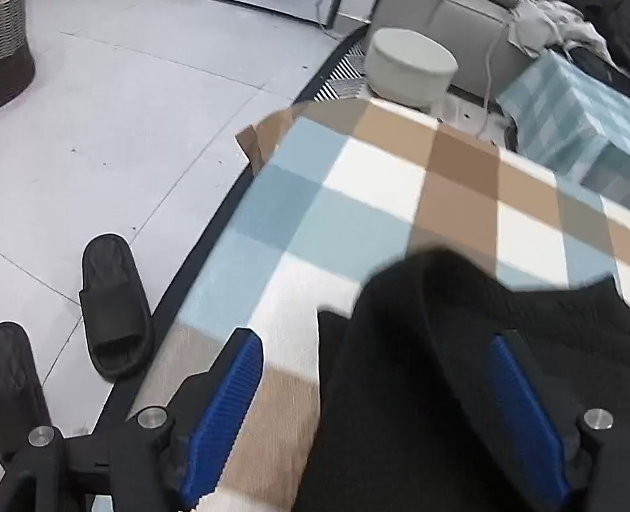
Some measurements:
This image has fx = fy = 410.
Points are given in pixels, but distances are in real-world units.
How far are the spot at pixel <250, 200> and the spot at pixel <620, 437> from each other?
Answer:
26.8 centimeters
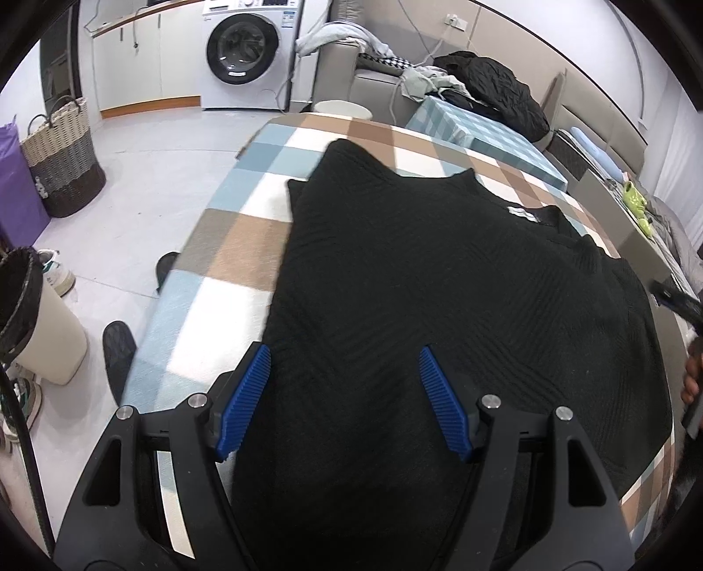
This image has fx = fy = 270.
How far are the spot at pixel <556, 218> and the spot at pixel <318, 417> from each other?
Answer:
47.3 centimeters
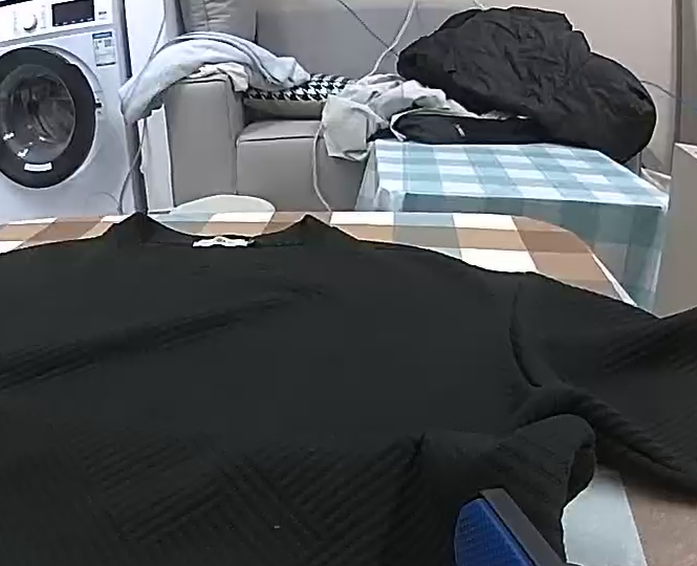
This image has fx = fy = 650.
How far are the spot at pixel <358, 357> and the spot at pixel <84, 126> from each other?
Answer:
178.4 centimeters
